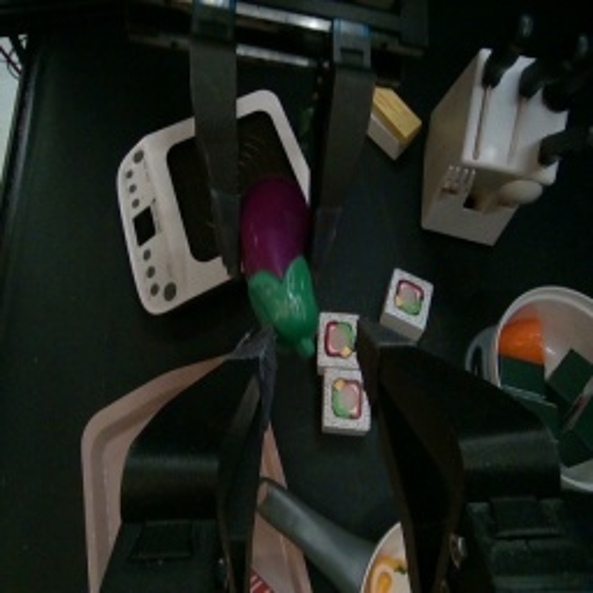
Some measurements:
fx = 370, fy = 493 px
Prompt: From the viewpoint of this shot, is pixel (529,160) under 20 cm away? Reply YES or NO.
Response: NO

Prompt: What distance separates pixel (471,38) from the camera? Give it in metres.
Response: 0.462 m

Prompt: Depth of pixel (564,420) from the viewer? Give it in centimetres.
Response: 27.6 cm

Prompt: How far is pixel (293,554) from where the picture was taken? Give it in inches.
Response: 10.4 in

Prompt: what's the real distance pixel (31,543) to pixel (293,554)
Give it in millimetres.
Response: 204 mm

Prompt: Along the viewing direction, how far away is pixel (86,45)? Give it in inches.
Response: 18.9 in

